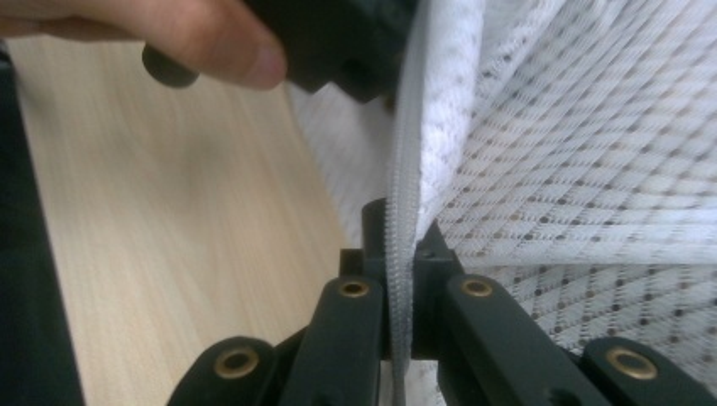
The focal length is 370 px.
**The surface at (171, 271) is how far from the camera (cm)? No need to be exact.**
18

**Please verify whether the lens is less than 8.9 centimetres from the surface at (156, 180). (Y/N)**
N

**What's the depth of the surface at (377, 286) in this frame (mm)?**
71

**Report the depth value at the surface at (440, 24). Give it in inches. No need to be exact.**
4

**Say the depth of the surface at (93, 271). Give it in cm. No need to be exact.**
18

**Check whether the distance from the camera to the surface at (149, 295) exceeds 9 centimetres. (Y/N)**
Y

